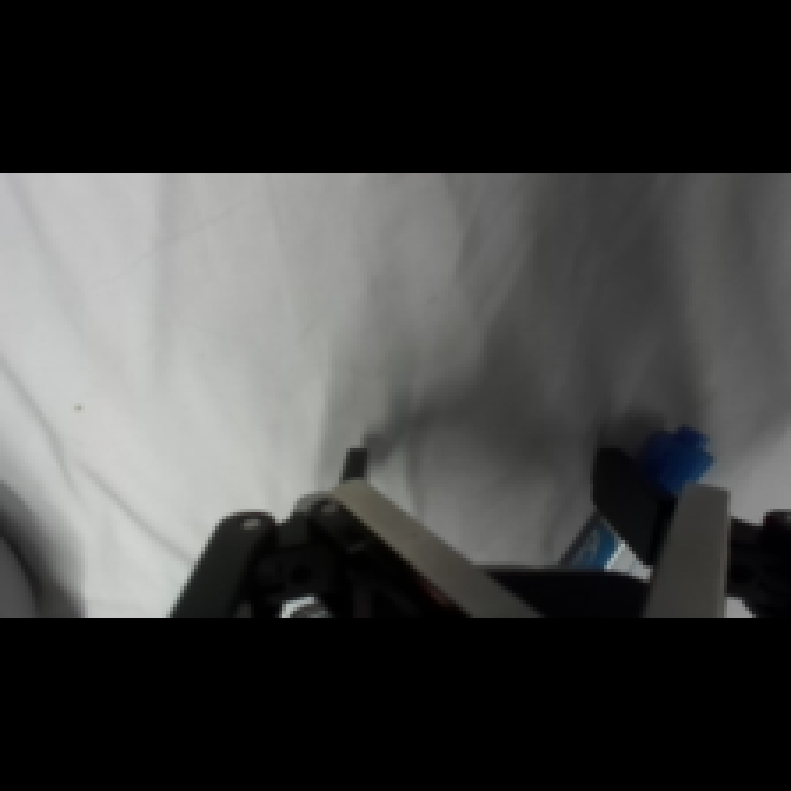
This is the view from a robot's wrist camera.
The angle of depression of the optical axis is 74 degrees.
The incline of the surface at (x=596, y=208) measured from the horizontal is 0 degrees.
